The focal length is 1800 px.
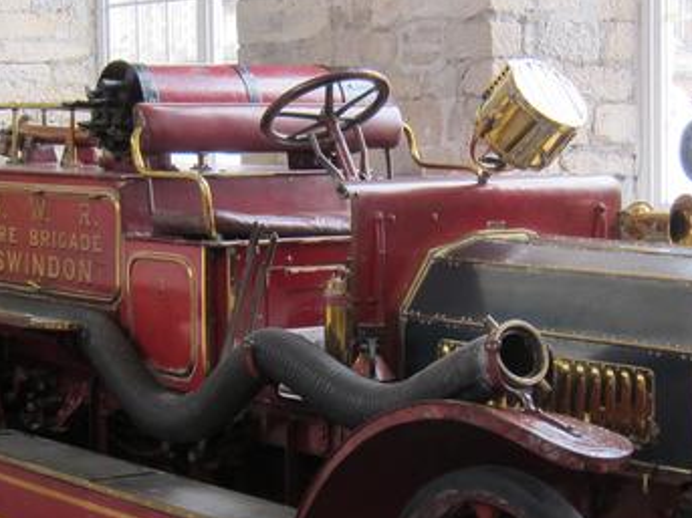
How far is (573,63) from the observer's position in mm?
7099

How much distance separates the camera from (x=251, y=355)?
4712mm

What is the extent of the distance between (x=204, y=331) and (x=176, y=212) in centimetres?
43

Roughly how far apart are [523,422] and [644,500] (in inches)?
19.9

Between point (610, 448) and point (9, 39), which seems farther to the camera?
point (9, 39)

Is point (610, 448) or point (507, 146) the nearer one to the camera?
point (610, 448)

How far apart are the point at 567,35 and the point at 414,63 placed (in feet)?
2.16

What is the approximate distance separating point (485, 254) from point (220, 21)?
17.3ft

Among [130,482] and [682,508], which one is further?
[130,482]

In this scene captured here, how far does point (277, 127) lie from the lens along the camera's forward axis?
19.2ft

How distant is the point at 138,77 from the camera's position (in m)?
5.79

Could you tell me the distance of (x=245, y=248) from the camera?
5158mm

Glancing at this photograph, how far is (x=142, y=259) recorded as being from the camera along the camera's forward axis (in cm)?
541

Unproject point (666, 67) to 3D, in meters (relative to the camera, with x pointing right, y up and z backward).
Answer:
(1.28, 0.77, -7.22)

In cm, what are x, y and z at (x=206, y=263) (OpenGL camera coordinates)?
(-39, -1, -514)

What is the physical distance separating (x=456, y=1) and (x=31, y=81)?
4081 mm

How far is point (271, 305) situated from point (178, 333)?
0.32 metres

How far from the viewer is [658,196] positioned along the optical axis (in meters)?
7.28

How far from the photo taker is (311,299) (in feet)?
17.0

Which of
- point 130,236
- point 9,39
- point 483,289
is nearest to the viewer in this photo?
point 483,289

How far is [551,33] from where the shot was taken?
23.2ft

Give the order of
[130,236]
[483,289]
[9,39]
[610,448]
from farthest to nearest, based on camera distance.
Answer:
[9,39]
[130,236]
[483,289]
[610,448]

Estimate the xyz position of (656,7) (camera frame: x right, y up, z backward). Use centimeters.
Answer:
(124, 101, -723)
